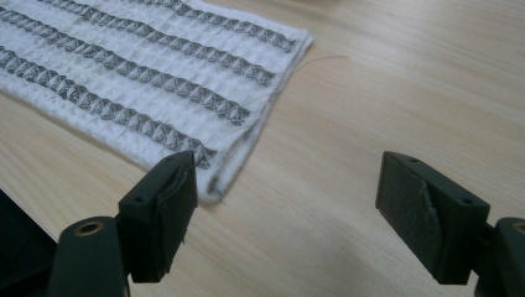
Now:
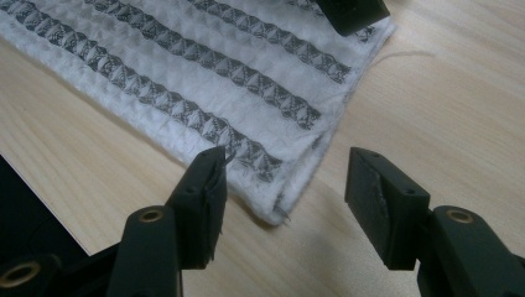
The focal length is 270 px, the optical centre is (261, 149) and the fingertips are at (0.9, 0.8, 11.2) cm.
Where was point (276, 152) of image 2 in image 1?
[212, 145]
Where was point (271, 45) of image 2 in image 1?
[210, 63]
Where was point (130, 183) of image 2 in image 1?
[94, 184]
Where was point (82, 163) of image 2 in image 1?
[54, 173]
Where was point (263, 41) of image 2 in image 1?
[203, 61]
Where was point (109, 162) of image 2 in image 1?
[76, 170]
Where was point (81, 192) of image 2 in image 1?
[53, 196]
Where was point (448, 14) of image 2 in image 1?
[359, 23]
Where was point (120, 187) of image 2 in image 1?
[86, 188]
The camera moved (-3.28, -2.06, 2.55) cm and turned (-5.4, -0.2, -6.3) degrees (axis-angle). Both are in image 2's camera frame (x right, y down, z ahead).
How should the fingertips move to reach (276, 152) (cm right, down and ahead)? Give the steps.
Same point in image 1: (212, 145)
Lens distortion: small
Without the rotation = (212, 145) rotated by (5.4, 0.2, 6.3) degrees = (215, 114)
Parallax in x = 215 - 276 = -61 px
Pixels from centre = 215 - 261 = -46 px
Depth = (focal length * move right - pixels from centre * move ahead) / parallax = (270 * (-3.28) - (-46) * 2.55) / (-61) = (-885.6 - (-117.3)) / (-61) = -768.3 / (-61) = 12.6 cm
Right of the camera = (x - centre x) * depth / focal length = (276 - 261) * 12.6 / 270 = 0.7 cm
Down from the camera = (y - centre y) * depth / focal length = (152 - 149) * 12.6 / 270 = 0.1 cm
Offset = (right, down, depth) - fingertips = (0.7, 0.1, 12.6) - (0.9, 0.8, 11.2) = (-0.2, -0.7, 1.4) cm
If I closed now, would that point be between the fingertips? no
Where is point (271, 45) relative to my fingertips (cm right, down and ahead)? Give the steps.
Same point in image 1: (210, 63)
Lens distortion: small
Without the rotation = (210, 63) rotated by (5.4, 0.2, 6.3) degrees = (221, 29)
Parallax in x = 221 - 271 = -50 px
Pixels from centre = 221 - 261 = -40 px
Depth = (focal length * move right - pixels from centre * move ahead) / parallax = (270 * (-3.28) - (-40) * 2.55) / (-50) = (-885.6 - (-102)) / (-50) = -783.6 / (-50) = 15.7 cm
Right of the camera = (x - centre x) * depth / focal length = (271 - 261) * 15.7 / 270 = 0.6 cm
Down from the camera = (y - centre y) * depth / focal length = (45 - 149) * 15.7 / 270 = -6.0 cm
Offset = (right, down, depth) - fingertips = (0.6, -6.0, 15.7) - (0.9, 0.8, 11.2) = (-0.3, -6.8, 4.5) cm
If I closed now, would that point be between the fingertips? no
